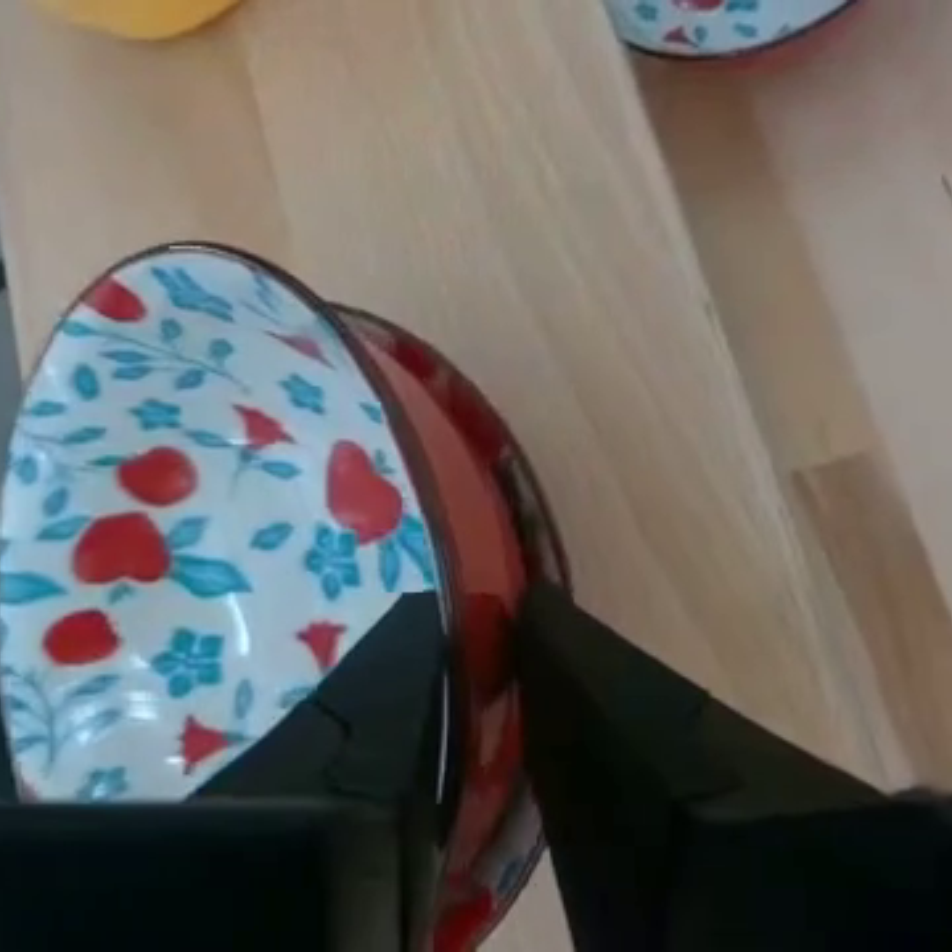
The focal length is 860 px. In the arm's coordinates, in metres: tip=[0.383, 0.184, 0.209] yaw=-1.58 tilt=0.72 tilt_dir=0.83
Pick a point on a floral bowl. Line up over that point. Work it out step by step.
Floral bowl: at (218, 516)
Spot straight below the gripper: (655, 614)
Offset right in the image ~ -0.065 m
Offset up in the image ~ 0.018 m
Image right, in the arm's axes = (cos(yaw), sin(yaw)) = (cos(-1.58), sin(-1.58)) = (-0.009, -1.000)
Image up, in the arm's axes = (-sin(yaw), cos(yaw)) = (1.000, -0.009)
Move = offset right * image right + offset up * image up = -0.065 * (-0.009, -1.000) + 0.018 * (1.000, -0.009) = (0.019, 0.065) m
Target = tip + move = (0.383, 0.184) + (0.019, 0.065) = (0.402, 0.249) m
Distance to move = sqrt(0.019**2 + 0.065**2) = 0.068 m
Lined up to begin with (within 0.02 m)? 0.068 >= 0.02, so no
